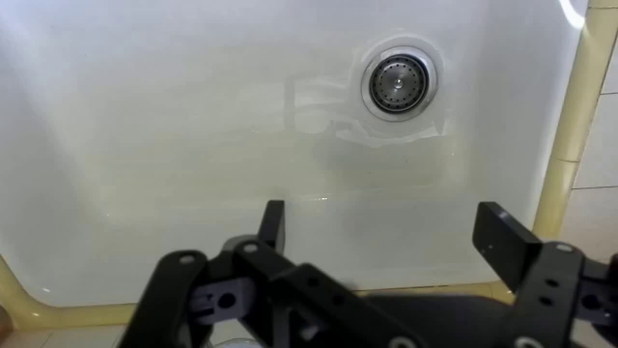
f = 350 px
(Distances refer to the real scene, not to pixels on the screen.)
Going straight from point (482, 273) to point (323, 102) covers 34.7 centimeters.
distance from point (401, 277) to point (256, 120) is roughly 32.3 centimeters
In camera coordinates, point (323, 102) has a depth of 54.1 centimeters.
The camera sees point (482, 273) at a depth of 52.4 centimeters.
